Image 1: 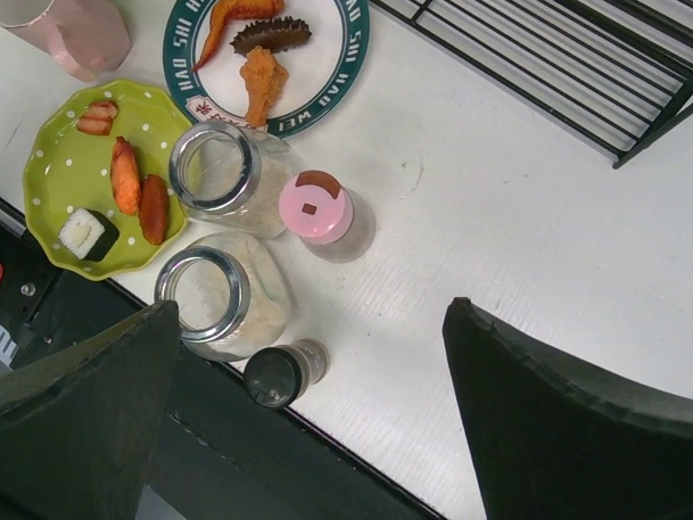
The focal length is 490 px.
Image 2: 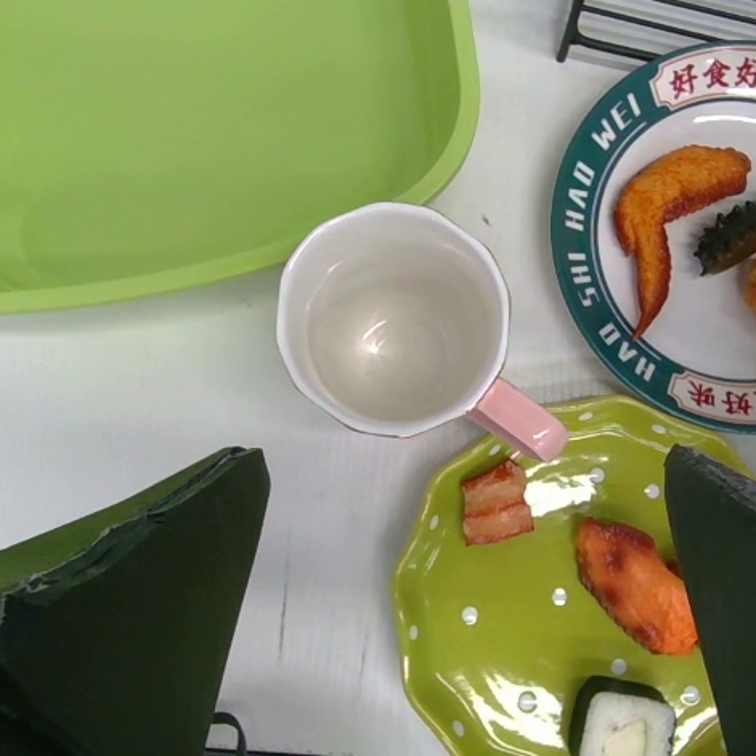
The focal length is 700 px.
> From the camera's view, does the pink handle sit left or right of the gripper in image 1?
left
